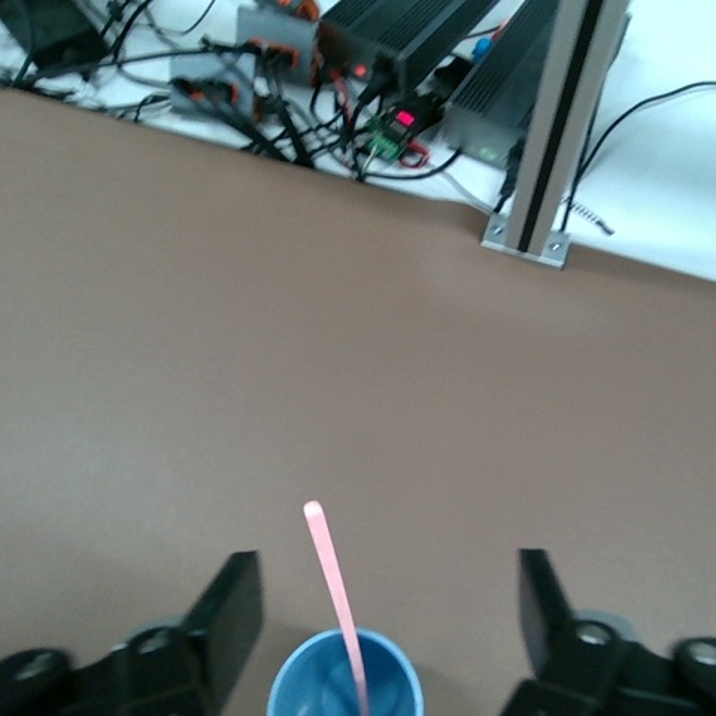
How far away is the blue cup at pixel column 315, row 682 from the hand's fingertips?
about 219 mm
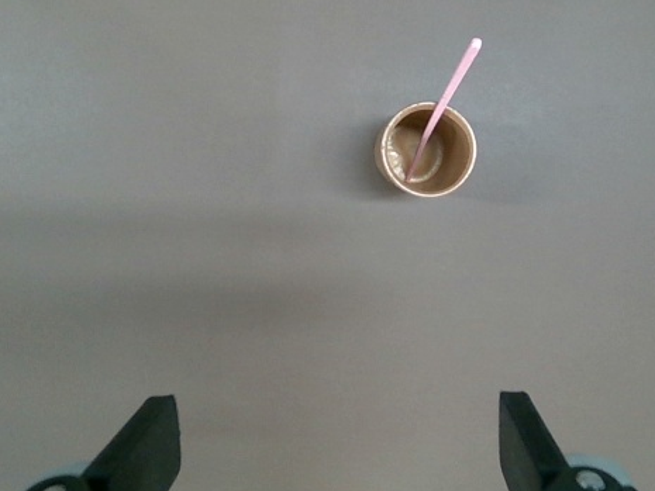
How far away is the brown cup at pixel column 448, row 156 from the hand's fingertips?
about 408 mm
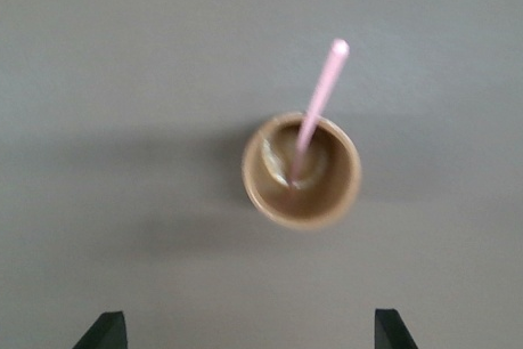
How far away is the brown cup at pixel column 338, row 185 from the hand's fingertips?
about 202 mm
